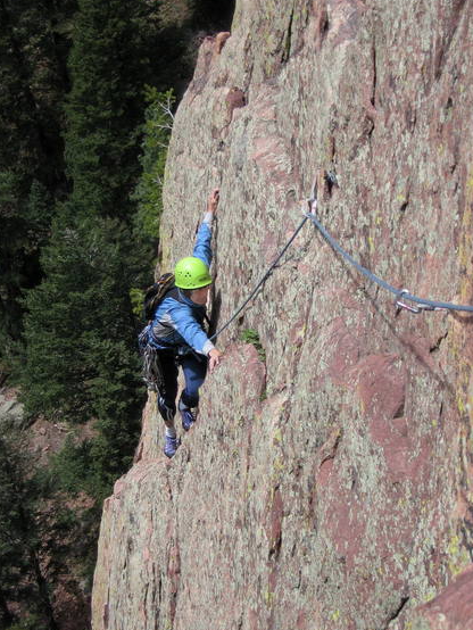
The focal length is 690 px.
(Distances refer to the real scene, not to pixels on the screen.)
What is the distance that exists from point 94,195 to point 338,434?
90.1 feet

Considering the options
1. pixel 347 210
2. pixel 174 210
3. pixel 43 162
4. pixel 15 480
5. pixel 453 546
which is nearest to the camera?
pixel 453 546

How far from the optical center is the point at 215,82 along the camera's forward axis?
11942 mm

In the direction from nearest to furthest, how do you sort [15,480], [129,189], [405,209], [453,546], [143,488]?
[453,546], [405,209], [143,488], [15,480], [129,189]

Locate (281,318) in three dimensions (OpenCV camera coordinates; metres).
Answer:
(0.48, 0.04, 7.35)

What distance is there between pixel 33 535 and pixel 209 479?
1792cm

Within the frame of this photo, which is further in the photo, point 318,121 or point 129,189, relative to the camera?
point 129,189

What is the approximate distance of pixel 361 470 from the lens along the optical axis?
5.41m

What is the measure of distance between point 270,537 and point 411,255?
3045mm

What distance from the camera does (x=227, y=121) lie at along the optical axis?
10562 millimetres

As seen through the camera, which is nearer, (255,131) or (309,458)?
(309,458)

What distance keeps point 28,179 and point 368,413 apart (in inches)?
1415

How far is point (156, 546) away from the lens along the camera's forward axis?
981 centimetres

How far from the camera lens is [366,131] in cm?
622

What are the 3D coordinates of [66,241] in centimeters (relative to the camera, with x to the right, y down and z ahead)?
(-650, -280, 2646)

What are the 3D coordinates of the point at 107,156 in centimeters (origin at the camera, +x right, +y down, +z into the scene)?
(-589, -724, 3166)

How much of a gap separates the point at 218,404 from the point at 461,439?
4.22 m

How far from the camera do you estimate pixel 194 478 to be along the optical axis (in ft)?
29.3

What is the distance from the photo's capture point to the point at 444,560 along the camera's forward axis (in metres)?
4.38

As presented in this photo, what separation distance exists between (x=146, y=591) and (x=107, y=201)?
2430cm

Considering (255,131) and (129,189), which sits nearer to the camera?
(255,131)

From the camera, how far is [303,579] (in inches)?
238

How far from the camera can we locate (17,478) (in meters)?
24.0
